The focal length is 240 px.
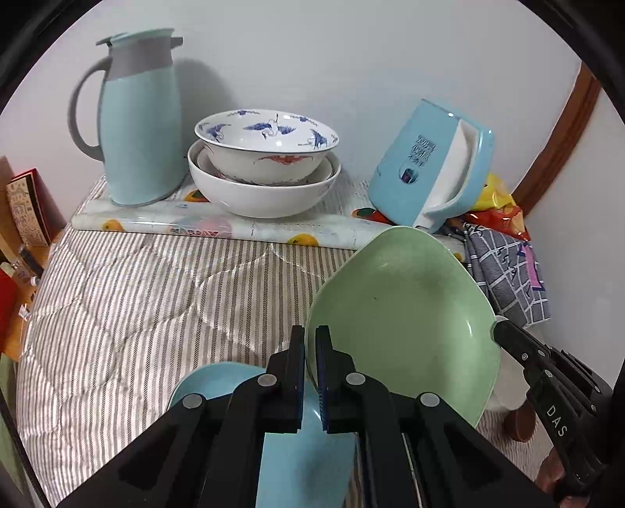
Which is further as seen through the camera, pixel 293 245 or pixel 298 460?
pixel 293 245

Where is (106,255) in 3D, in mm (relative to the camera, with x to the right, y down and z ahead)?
(-247, -20, 217)

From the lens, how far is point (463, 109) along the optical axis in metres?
0.308

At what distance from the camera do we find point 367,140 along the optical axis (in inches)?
14.77

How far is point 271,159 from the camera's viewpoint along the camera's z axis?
215mm

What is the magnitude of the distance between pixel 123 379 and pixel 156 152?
26.1 cm

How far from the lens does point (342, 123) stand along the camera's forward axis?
348 millimetres

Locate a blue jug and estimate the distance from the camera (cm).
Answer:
[141, 129], 19.2 cm

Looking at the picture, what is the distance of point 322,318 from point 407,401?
2.84 inches

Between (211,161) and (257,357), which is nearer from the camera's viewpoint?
(257,357)

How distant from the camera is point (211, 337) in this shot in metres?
0.206

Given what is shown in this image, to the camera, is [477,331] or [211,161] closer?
[477,331]

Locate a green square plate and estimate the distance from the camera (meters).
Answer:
(402, 312), 0.159 meters

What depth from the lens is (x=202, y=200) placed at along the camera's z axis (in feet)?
0.968

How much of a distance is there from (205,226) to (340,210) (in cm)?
19.6

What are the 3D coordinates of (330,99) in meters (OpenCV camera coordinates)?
(0.035, -0.274, 0.310)

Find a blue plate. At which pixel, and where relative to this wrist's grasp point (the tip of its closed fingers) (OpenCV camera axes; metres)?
(289,460), offset (-0.016, 0.121, 0.022)

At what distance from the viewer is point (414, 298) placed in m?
0.165

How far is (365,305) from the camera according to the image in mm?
151

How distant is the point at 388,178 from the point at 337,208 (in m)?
0.091
